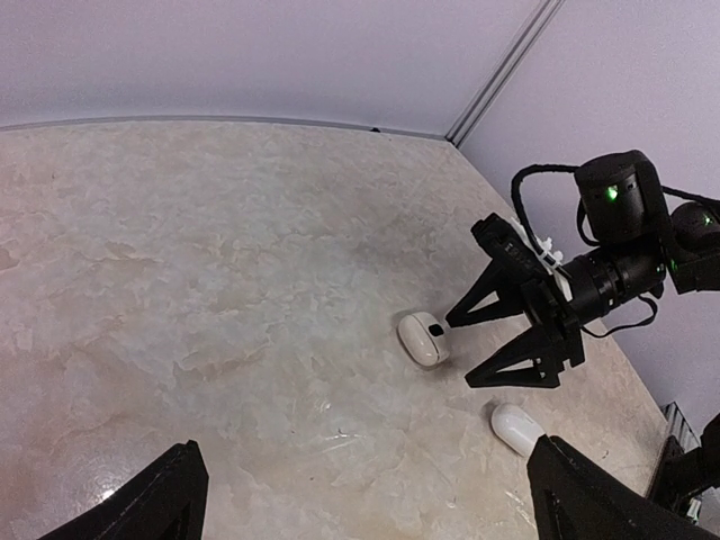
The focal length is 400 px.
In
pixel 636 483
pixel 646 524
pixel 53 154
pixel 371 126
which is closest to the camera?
pixel 646 524

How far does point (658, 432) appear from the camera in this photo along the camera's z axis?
0.484 metres

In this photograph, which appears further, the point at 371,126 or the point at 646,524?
the point at 371,126

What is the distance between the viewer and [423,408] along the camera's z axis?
1.086 feet

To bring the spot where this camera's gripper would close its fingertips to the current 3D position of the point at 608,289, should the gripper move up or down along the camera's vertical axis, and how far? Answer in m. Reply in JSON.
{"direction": "up", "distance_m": 0.035}

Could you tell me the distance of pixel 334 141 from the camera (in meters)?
0.567

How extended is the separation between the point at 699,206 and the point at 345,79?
52.0 cm

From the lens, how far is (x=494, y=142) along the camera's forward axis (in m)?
0.802

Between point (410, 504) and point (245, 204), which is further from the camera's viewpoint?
point (245, 204)

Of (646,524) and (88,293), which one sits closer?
(646,524)

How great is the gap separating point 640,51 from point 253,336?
2.556ft

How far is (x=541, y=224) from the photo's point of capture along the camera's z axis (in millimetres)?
744

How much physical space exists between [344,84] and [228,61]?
0.203 metres

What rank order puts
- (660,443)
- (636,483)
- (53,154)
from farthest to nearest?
(660,443) > (636,483) > (53,154)

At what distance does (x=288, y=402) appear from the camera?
0.280 m

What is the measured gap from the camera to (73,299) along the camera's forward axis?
0.244m

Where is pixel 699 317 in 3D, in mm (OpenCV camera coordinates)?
(607, 84, 530)

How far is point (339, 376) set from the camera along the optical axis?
12.44 inches

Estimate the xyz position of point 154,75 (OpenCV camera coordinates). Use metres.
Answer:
(-0.257, -0.243, 0.409)

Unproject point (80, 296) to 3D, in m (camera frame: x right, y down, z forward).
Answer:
(-0.212, 0.019, 0.249)

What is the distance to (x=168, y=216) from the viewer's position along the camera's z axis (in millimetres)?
337

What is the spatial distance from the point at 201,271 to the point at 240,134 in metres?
0.234

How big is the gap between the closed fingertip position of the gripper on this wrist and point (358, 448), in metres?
0.204

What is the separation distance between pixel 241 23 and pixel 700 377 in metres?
0.940

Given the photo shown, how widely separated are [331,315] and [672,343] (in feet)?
2.141

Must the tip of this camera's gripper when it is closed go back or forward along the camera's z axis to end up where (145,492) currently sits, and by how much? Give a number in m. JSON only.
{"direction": "back", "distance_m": 0.028}

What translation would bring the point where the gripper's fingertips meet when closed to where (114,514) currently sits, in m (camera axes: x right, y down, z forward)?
(-0.049, -0.003, -0.038)
